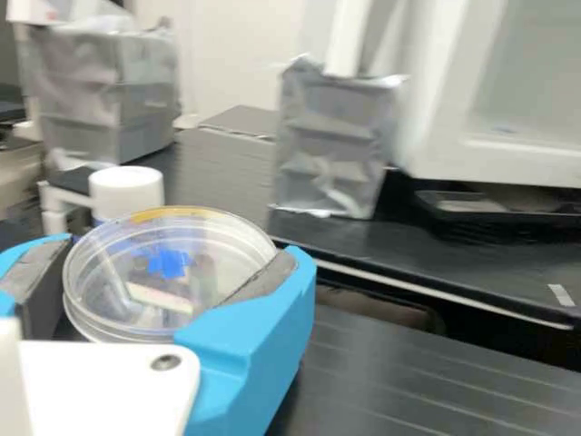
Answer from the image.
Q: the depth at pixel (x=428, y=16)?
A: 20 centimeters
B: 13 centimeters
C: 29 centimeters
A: C: 29 centimeters
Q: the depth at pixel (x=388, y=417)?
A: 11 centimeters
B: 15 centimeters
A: B: 15 centimeters
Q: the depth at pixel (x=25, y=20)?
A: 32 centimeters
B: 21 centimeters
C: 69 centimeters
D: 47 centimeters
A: A: 32 centimeters
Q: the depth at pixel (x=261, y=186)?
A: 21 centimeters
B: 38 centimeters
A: B: 38 centimeters
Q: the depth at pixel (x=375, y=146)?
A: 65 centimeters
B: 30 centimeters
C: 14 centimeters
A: B: 30 centimeters
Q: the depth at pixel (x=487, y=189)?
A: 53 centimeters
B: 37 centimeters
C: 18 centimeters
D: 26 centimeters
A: B: 37 centimeters
